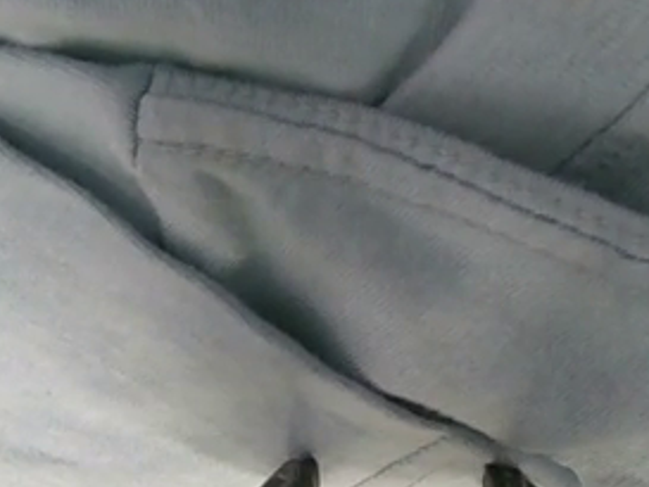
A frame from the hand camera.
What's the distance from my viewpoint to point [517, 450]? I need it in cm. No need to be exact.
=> 14cm.
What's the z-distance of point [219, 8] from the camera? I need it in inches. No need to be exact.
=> 4in.
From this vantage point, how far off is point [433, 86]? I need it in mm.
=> 107mm.
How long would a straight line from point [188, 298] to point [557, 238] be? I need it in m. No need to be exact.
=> 0.05m.
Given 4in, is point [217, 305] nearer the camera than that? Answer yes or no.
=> No.
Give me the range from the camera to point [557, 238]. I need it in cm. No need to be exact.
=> 11cm.
